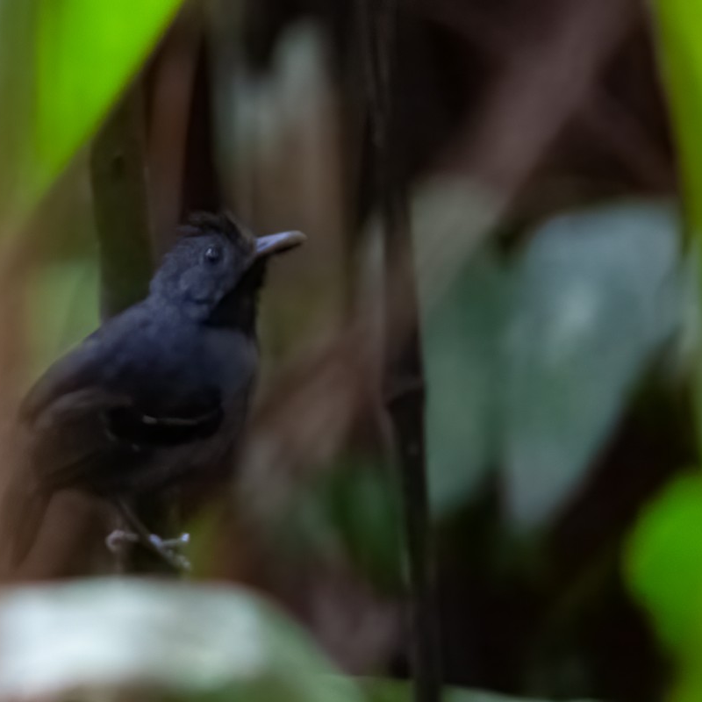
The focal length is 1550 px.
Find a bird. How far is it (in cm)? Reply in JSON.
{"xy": [149, 386], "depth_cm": 39.1}
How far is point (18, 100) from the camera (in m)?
0.377
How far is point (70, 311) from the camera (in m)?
0.407
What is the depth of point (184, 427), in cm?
39.5
